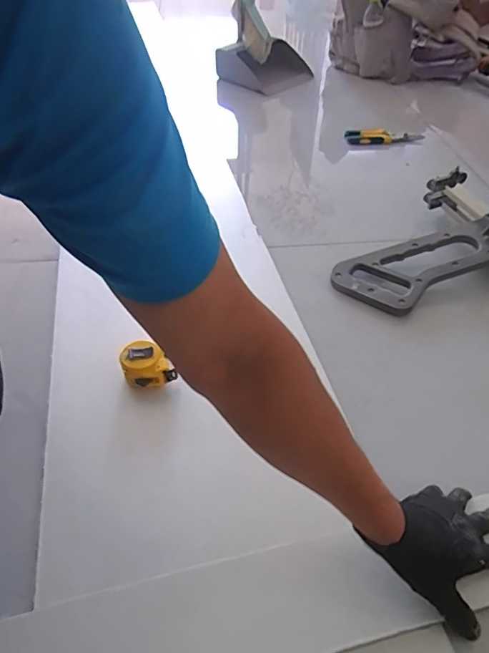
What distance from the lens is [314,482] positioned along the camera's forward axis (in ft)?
1.257

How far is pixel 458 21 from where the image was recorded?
4.508 feet

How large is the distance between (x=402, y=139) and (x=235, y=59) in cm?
58.8

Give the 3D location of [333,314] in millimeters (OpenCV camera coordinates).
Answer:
(141, -19, 711)

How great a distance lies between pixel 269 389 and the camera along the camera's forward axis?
33.2 centimetres

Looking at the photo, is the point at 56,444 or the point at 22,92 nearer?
the point at 22,92

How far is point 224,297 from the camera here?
29.2 cm

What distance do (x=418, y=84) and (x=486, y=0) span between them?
50.6 centimetres

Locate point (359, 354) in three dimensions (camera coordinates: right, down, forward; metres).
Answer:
(0.164, 0.040, 0.640)

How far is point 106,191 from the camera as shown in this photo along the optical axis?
0.214 meters

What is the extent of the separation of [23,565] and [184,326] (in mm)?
347

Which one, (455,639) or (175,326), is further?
(455,639)

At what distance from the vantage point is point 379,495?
37.5 cm

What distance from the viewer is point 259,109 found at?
4.826 ft

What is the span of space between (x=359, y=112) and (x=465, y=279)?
981 millimetres

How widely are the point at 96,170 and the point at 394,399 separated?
496 mm

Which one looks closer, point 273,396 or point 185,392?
point 273,396

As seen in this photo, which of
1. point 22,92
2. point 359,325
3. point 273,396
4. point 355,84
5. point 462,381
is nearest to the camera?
point 22,92

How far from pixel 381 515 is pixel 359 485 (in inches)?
1.26

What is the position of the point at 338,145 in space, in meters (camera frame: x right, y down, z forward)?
(0.358, -0.688, 1.711)

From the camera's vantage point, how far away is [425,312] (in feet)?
2.409

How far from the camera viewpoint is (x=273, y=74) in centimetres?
131.4

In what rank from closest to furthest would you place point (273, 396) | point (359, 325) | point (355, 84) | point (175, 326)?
point (175, 326)
point (273, 396)
point (359, 325)
point (355, 84)
